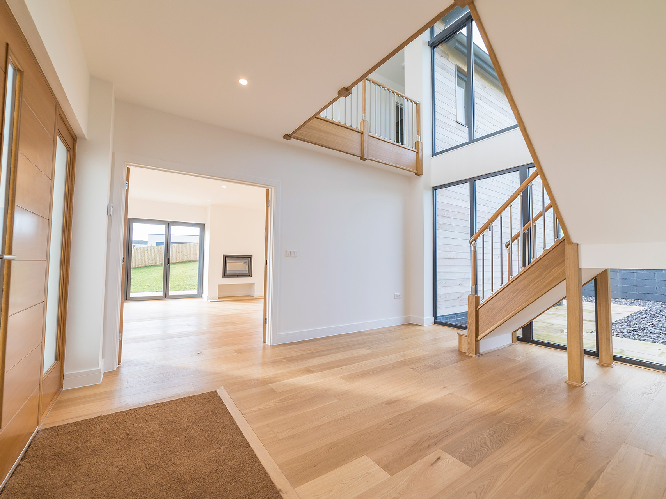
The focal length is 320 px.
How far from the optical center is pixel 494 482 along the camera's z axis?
143cm

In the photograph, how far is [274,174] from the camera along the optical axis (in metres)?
3.97

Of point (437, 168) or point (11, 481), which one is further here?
point (437, 168)

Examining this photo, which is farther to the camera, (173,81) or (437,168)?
(437,168)

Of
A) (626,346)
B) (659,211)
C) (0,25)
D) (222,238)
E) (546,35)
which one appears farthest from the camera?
(222,238)

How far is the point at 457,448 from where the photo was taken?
5.59 feet

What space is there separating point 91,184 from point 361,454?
282 centimetres

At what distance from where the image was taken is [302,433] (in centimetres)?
190

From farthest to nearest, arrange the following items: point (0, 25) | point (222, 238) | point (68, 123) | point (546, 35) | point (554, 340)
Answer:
point (222, 238) → point (554, 340) → point (68, 123) → point (546, 35) → point (0, 25)

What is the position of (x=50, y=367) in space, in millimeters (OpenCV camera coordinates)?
(-1956, 816, 2265)

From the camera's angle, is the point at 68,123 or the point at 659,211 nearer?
the point at 659,211

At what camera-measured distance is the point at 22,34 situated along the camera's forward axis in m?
1.51

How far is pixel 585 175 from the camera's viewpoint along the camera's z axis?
212 centimetres

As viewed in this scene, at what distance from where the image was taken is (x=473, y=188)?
15.0 feet

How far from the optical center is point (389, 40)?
2205mm

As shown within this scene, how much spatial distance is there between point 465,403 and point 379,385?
2.19 ft

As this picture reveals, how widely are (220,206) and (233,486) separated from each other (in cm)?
791

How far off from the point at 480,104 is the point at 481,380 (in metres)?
3.90

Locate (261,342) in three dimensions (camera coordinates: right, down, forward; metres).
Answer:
(-0.89, 1.16, 4.00)

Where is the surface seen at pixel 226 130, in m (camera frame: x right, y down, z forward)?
(-1.21, -1.36, 3.66)

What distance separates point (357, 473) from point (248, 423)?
2.66 feet

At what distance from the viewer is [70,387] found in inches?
101

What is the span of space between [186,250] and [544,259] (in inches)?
332
